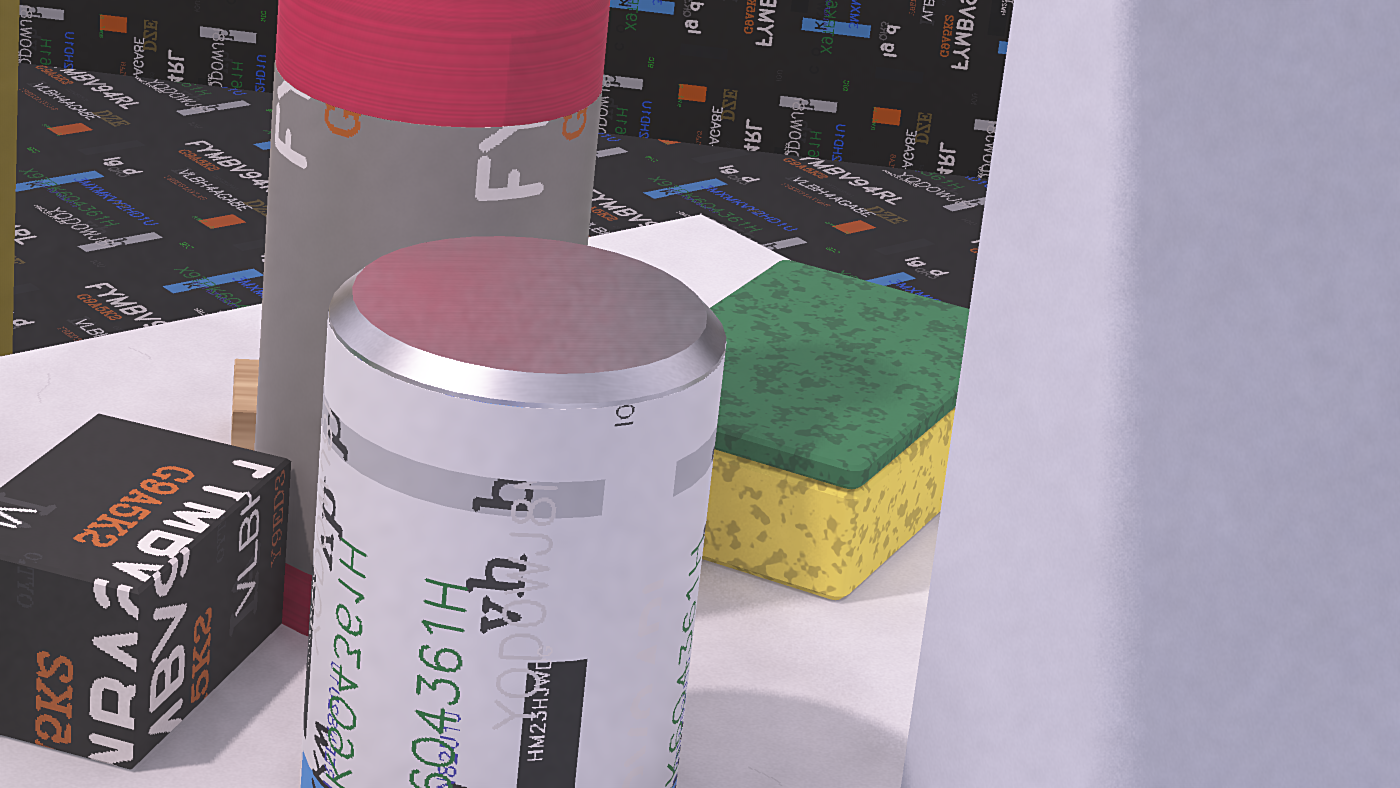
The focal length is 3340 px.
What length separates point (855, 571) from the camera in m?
0.76

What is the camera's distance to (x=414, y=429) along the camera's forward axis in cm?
59.5

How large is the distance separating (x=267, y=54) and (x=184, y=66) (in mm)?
84

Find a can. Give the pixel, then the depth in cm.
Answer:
(508, 519), 59.6 cm

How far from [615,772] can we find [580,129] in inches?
5.56

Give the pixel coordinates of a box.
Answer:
(133, 583)

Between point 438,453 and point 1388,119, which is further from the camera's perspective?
point 438,453

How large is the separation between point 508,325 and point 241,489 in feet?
0.36

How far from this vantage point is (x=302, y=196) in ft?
2.26

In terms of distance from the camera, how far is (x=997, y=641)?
0.62 m

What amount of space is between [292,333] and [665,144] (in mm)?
2570

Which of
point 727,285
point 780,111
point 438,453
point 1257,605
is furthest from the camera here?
point 780,111

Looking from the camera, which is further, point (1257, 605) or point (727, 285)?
point (727, 285)

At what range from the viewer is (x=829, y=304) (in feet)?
2.75

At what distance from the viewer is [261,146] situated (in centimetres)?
314.0

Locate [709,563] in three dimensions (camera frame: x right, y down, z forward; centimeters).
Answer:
(0.2, 3.9, 77.5)

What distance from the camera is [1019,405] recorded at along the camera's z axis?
0.61 meters

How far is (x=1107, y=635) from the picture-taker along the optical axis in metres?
0.59

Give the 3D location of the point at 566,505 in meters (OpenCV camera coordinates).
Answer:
(-0.024, 0.020, 0.597)
